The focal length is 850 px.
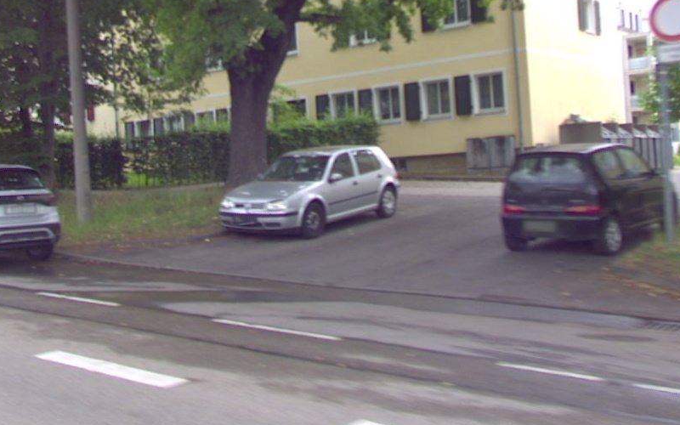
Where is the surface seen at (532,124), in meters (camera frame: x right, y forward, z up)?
(5.91, 27.08, 2.69)

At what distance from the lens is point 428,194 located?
77.4 feet

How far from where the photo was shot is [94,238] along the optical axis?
14906 mm

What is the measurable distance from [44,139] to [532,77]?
1524 centimetres

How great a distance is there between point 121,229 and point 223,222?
7.20 ft

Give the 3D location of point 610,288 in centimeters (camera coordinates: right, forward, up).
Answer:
(296, 989, -80)

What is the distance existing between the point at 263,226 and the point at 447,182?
1362 cm

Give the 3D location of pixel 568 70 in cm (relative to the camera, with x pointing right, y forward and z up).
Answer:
(774, 2989, 474)

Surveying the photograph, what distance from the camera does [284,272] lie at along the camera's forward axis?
1198 centimetres

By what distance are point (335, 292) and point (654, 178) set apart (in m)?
5.26

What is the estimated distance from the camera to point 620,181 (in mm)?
11708

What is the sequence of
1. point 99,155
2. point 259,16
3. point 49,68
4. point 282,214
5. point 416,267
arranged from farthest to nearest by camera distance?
point 99,155 → point 49,68 → point 259,16 → point 282,214 → point 416,267

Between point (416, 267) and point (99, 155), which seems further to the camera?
point (99, 155)

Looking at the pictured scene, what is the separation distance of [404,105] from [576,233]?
60.6 feet

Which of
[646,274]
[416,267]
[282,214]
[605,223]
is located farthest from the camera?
[282,214]

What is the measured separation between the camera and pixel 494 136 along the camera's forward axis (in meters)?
27.8

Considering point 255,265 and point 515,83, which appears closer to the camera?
point 255,265

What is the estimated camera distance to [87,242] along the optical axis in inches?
575

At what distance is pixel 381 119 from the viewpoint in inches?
1128

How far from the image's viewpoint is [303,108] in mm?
31858

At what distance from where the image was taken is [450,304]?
944 centimetres

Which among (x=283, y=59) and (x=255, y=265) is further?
(x=283, y=59)

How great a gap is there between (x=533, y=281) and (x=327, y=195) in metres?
5.09
